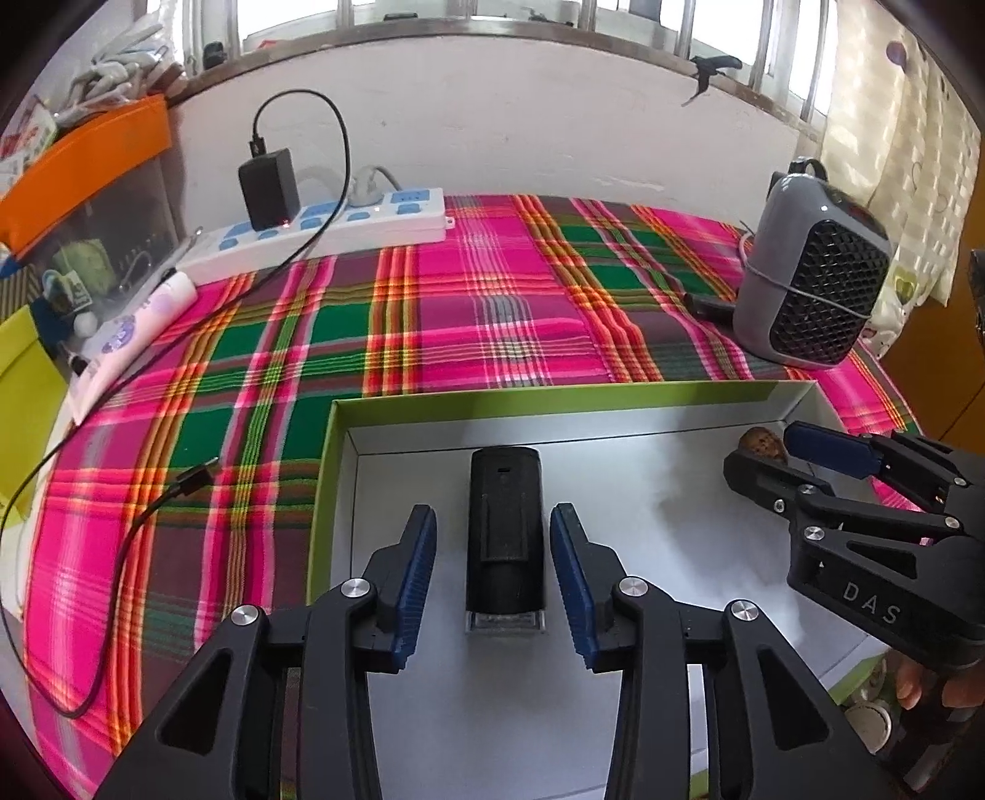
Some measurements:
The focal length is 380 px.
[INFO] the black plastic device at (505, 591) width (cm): 2.2
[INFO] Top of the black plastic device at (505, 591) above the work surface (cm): 3.0
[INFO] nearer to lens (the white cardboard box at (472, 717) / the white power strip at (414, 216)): white cardboard box
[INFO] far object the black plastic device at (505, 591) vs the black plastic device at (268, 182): black plastic device at (268, 182)
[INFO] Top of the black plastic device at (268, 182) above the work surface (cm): 8.9
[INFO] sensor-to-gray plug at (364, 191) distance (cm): 26.4
